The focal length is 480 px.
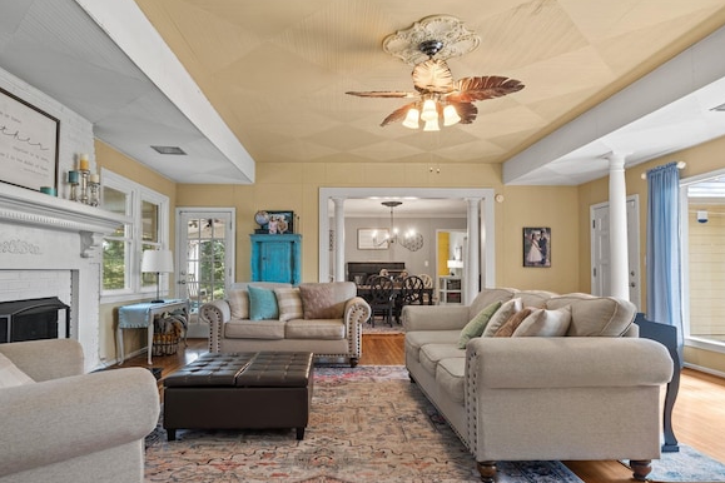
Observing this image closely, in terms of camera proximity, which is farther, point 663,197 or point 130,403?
point 663,197

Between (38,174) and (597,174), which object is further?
(597,174)

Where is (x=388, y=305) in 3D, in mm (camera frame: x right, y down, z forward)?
(445, 1110, 8168)

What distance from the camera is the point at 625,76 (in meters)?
3.92

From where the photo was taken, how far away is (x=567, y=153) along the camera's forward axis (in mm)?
5193

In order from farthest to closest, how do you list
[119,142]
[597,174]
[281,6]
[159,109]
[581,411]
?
[597,174]
[119,142]
[159,109]
[281,6]
[581,411]

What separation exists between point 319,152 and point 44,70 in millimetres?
3686

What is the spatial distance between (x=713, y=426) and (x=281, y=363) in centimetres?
285

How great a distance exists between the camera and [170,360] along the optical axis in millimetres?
5098

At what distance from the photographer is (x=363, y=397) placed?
12.2 feet

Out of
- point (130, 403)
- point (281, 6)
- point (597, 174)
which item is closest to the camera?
point (130, 403)

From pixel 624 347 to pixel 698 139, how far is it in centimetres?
338

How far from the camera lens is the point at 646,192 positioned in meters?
5.61

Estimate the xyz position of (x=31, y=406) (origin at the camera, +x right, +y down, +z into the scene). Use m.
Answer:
(-0.85, 0.42, 1.19)

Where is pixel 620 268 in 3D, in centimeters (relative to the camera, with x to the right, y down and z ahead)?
(277, 29, 519)

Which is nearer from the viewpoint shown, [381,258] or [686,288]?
[686,288]

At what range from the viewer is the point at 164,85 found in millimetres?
3261

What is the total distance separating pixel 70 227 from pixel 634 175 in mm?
5977

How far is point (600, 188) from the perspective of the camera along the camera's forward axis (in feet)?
21.9

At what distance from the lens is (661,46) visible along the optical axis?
3401mm

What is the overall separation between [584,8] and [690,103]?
1353 mm

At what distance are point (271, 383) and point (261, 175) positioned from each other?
466 centimetres

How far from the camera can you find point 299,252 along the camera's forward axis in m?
6.80
